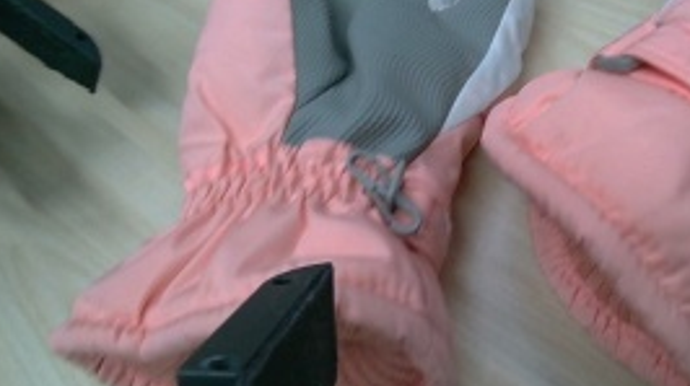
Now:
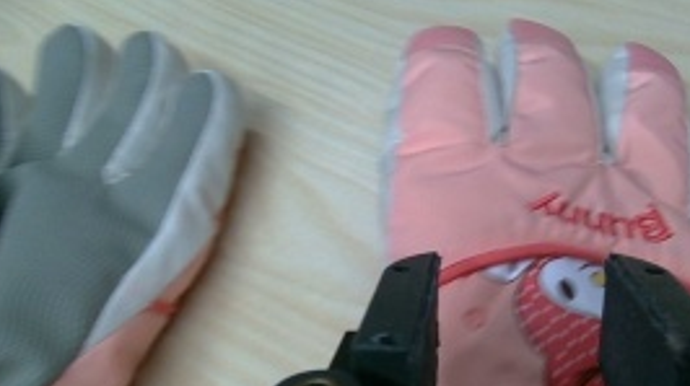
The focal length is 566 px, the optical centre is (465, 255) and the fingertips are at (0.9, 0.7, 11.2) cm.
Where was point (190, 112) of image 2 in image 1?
out of view
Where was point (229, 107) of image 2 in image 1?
out of view
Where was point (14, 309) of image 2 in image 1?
[395, 78]
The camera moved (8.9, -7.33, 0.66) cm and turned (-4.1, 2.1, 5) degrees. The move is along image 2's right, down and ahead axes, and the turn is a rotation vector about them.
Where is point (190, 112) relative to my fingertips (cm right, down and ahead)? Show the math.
Same point in image 1: out of view, so can't triangulate
Estimated depth ≈ 19.2 cm
Right of the camera = (x − centre x) × depth ÷ focal length = (190 − 465) × 19.2 ÷ 566 = -9.3 cm
Down from the camera = (y − centre y) × depth ÷ focal length = (112 − 255) × 19.2 ÷ 566 = -4.9 cm
Offset = (right, down, depth) − fingertips = (-9.3, -4.9, 19.2) − (0.9, 0.7, 11.2) = (-10.2, -5.6, 8.0) cm
Between the fingers? no
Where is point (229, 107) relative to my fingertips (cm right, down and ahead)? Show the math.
Same point in image 1: out of view, so can't triangulate
Estimated depth ≈ 19.4 cm
Right of the camera = (x − centre x) × depth ÷ focal length = (229 − 465) × 19.4 ÷ 566 = -8.1 cm
Down from the camera = (y − centre y) × depth ÷ focal length = (107 − 255) × 19.4 ÷ 566 = -5.1 cm
Offset = (right, down, depth) − fingertips = (-8.1, -5.1, 19.4) − (0.9, 0.7, 11.2) = (-9.0, -5.8, 8.2) cm
Between the fingers? no
